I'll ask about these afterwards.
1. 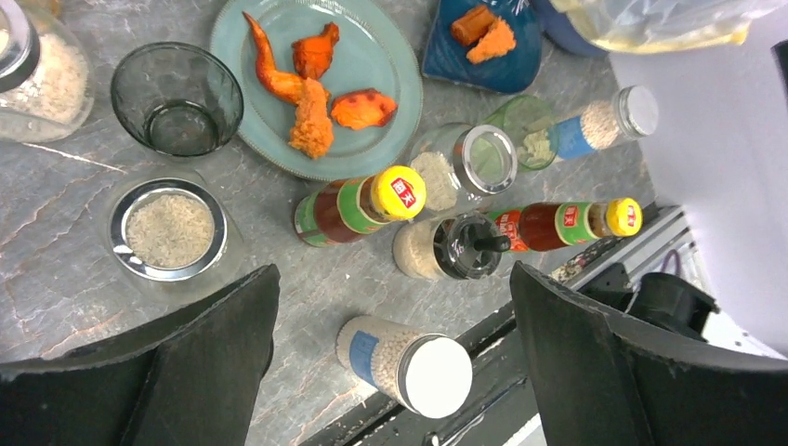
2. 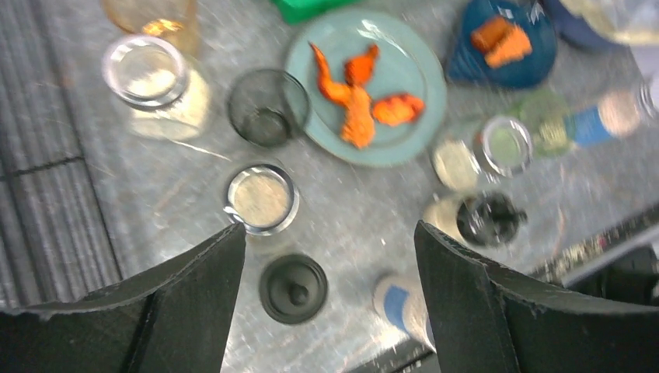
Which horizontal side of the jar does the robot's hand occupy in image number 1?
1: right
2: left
1

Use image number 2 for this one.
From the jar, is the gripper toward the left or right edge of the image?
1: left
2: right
2

